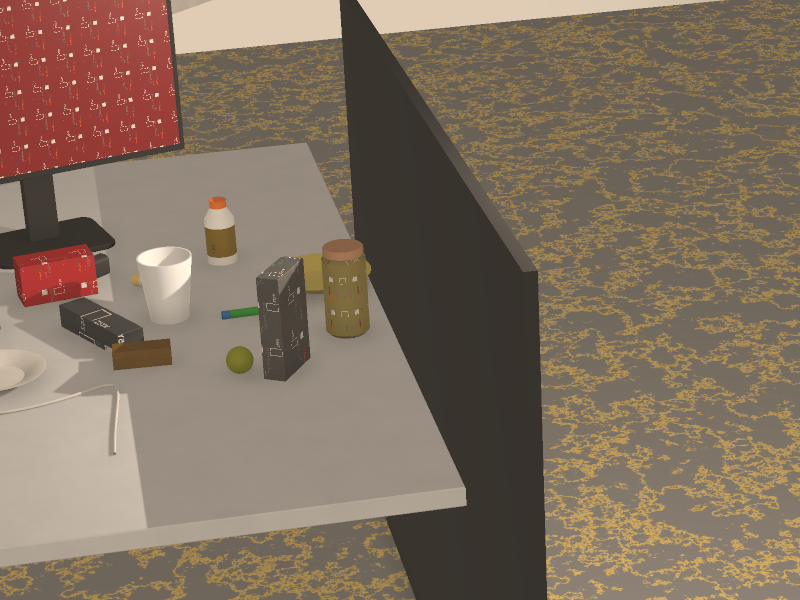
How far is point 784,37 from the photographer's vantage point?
7714 millimetres

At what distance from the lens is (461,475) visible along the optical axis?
11.363 ft

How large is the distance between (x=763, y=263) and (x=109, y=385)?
2.827 m

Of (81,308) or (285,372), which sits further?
(81,308)

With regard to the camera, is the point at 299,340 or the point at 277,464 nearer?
the point at 277,464

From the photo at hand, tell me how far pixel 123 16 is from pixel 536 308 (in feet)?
4.231

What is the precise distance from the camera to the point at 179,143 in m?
3.912

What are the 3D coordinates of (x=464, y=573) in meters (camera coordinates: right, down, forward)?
(0.108, 0.458, 3.548)

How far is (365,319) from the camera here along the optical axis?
11.152 feet

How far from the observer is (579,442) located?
187.71 inches

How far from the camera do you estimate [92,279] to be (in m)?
3.621

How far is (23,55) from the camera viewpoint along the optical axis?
3.725m

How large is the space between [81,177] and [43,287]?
65.8cm

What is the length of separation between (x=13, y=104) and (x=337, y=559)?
1192 millimetres

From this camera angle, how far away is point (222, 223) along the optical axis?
145.57 inches

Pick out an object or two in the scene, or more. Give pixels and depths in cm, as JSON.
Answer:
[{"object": "block", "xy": [141, 354], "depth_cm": 332.7}]

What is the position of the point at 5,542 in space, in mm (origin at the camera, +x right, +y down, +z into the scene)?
(-527, 324, 2828)

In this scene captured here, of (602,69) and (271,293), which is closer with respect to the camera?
(271,293)
